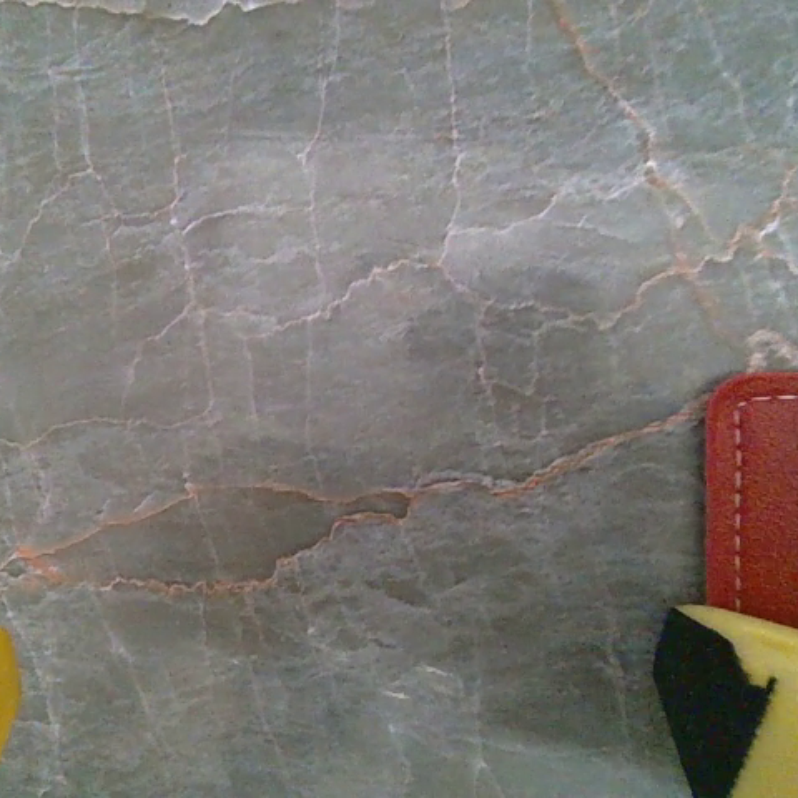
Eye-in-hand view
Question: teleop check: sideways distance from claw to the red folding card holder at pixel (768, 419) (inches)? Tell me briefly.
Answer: From here, 2.4 inches right.

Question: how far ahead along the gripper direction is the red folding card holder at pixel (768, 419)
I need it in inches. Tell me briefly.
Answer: The red folding card holder at pixel (768, 419) is 0.5 inches ahead.

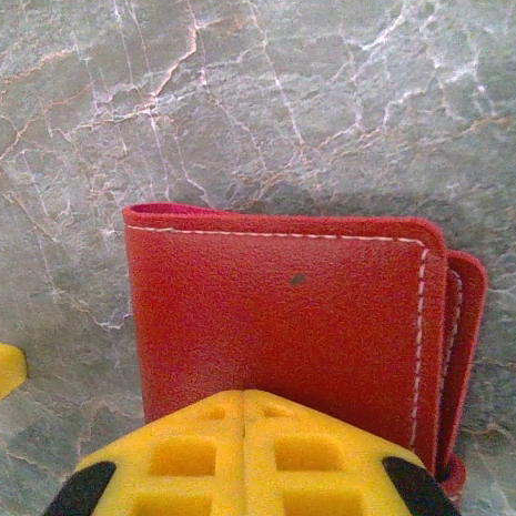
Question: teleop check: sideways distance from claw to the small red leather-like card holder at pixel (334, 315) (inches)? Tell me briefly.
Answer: From here, 0.7 inches right.

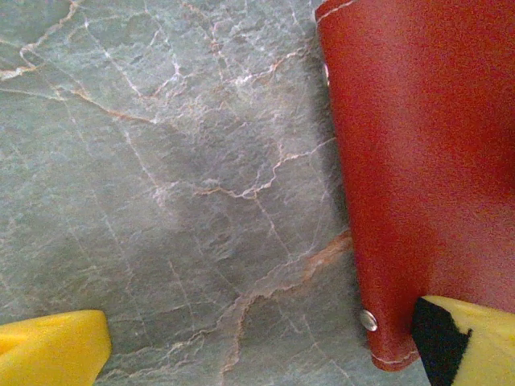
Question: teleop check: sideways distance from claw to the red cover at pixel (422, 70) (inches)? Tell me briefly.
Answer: From here, 1.6 inches right.

